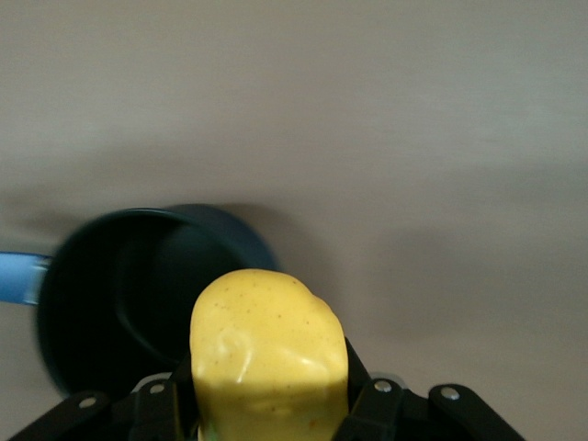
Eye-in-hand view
Question: How far from the camera would you say the surface at (189, 231) is?
Answer: Approx. 11.7 inches

Question: What is the true 3D distance from the surface at (369, 260) to the potato at (268, 359)?
Answer: Approx. 7.1 inches

Question: What's the spatial distance between the surface at (189, 231) and the surface at (21, 152)?
Answer: Approx. 6.5 inches

Question: Is the surface at (573, 308) more in the foreground than the potato at (268, 359)? Write 1 for yes and 0 for no.
Answer: 0

Question: Is it the surface at (21, 152) or the surface at (413, 426) that's closer to the camera?
Answer: The surface at (413, 426)

Question: Quick one: depth of the surface at (419, 208)?
Answer: Approx. 11.0 inches

Question: Find out if the surface at (369, 260) is farther than 25 inches from the camera
Write 1 for yes and 0 for no.
Answer: 0

Question: Distance of the surface at (326, 51) from the lens?
Answer: Approx. 10.6 inches

